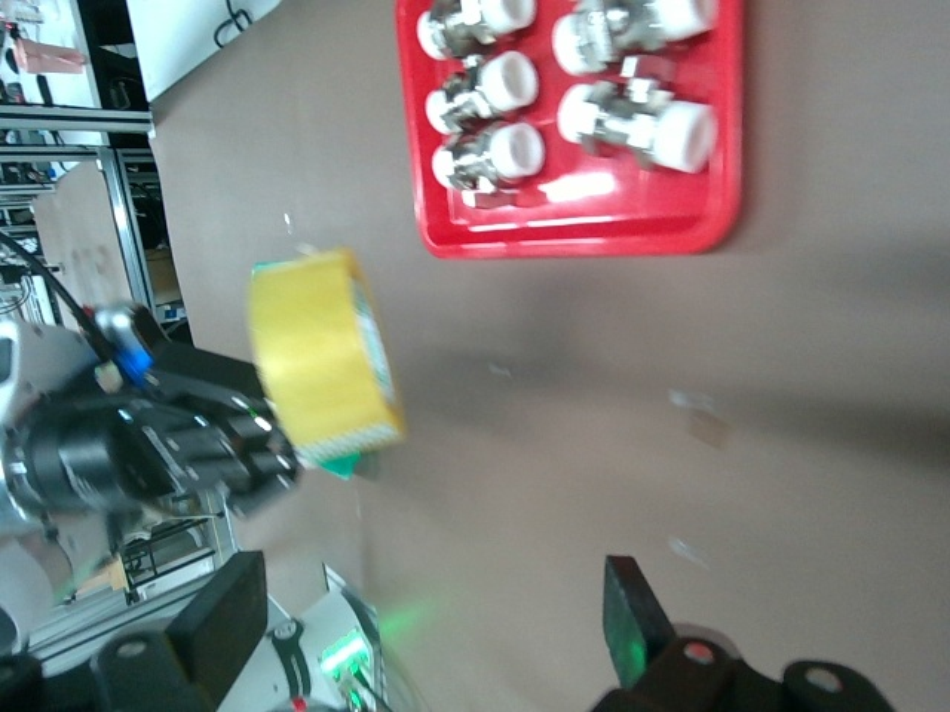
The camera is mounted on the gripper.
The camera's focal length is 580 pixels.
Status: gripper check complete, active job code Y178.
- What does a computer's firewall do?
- Blocks unwanted network traffic
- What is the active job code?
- Y178
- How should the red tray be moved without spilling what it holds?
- Keep it level and lift slowly.
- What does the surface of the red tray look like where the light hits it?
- It is smooth and glossy, with a bright white reflection.
- On the wrist camera, does the arm need to shift up or down to be pointed dead at the tape located at x=319, y=367?
- Up
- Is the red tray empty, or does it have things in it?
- The red tray has several metal fittings with white caps in it.
